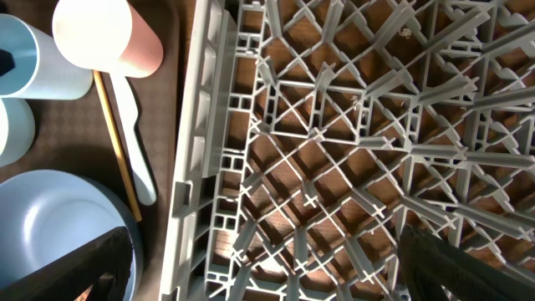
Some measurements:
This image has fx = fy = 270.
> Which of the white bowl at pixel (17, 124) or the light-blue cup at pixel (43, 78) is nearest the gripper's fingertips?
a: the white bowl
b: the light-blue cup
b
> How far must you still advance to be level with the blue plate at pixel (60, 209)?
a: 115 millimetres
b: 198 millimetres
b
> Which direction and how far sideways to align the fingertips with the blue plate?
a: 254 millimetres right
b: 254 millimetres left
b
